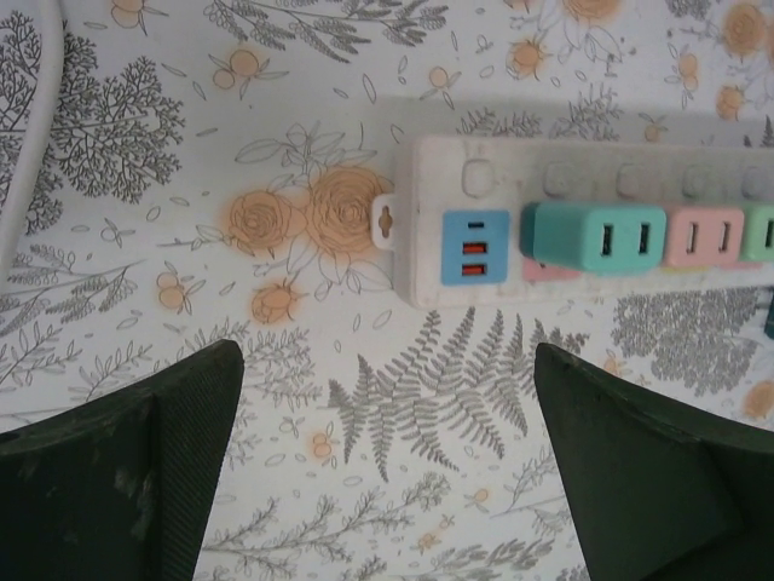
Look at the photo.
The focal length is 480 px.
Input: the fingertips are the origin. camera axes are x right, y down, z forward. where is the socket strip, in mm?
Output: (27, -71, 57)
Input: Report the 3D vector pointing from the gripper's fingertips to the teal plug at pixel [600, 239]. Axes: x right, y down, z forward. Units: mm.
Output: (83, -39, 32)
